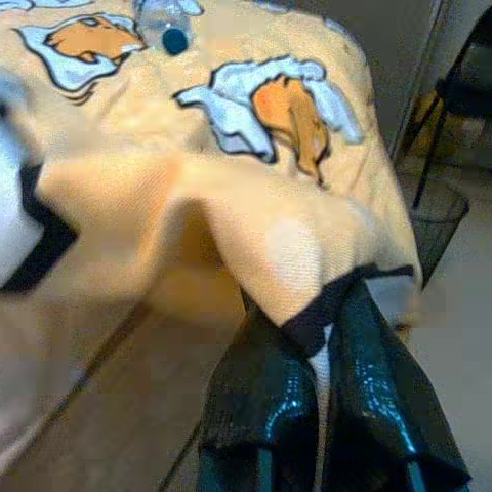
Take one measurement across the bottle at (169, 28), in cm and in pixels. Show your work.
Physical size ~ 6.3 cm
Endpoints: (138, 28), (190, 28)
Size in the image = 190 - 138 = 52 px
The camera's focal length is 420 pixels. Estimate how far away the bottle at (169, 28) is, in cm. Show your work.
Distance from the camera = focal length * physical size / size in the image = 420 * 6.3 / 52 = 50.9 cm
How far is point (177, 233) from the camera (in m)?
0.090
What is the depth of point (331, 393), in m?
0.063
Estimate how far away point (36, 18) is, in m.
0.502
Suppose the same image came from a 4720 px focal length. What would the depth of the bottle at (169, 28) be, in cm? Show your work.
Distance from the camera = focal length * physical size / size in the image = 4720 * 6.3 / 52 = 571.8 cm
